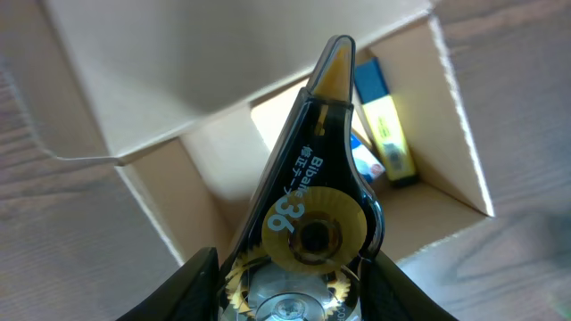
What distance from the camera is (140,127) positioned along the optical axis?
156 mm

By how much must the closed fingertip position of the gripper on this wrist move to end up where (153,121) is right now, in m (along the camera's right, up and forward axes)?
(-0.072, 0.055, 0.061)

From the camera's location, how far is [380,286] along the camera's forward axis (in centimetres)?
6.9

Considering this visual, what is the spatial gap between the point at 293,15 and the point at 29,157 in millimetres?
257

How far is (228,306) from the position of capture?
0.08m

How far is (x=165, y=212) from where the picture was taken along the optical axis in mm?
172

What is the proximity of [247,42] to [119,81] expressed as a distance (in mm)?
73

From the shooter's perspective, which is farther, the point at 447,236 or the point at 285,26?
the point at 447,236

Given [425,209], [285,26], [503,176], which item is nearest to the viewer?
[285,26]

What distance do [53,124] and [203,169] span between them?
0.13 metres

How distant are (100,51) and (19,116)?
0.499 feet

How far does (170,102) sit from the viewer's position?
0.511 ft

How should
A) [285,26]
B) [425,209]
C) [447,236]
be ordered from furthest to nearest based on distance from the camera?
[425,209], [447,236], [285,26]

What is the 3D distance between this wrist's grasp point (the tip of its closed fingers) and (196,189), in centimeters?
16.0

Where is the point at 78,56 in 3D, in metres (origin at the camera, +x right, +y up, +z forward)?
(-0.112, 0.056, 0.154)

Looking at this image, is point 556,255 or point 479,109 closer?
point 479,109

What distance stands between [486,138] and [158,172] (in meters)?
0.29

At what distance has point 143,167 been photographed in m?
0.17

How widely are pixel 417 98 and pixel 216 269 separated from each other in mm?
182

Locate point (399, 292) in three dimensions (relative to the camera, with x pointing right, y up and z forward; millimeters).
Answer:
(25, -29, 64)

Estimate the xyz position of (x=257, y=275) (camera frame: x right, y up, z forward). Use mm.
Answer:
(-8, -31, 78)

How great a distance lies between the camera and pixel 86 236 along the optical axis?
0.879 feet

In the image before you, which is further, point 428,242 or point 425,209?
point 425,209

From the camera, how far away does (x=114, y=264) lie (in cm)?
27.6

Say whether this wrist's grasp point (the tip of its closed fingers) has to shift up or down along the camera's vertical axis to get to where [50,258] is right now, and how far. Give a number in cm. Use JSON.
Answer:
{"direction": "down", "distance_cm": 5.8}

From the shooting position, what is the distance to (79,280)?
277 millimetres

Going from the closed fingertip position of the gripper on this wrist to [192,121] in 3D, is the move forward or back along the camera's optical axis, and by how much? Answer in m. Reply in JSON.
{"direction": "forward", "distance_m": 0.062}
